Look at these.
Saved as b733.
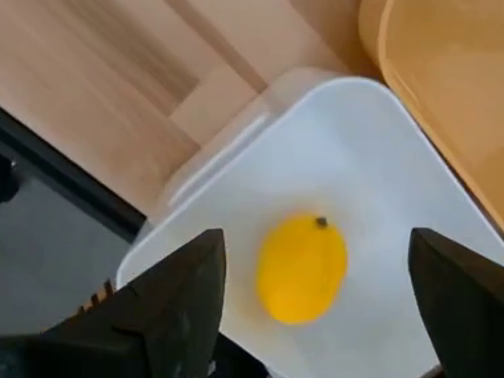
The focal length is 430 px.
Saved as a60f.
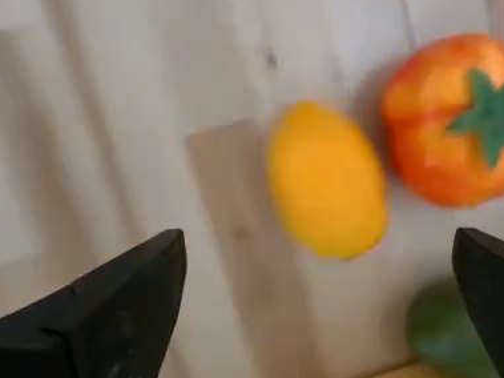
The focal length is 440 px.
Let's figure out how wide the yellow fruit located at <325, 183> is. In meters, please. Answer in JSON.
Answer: {"estimate_m": 0.051}
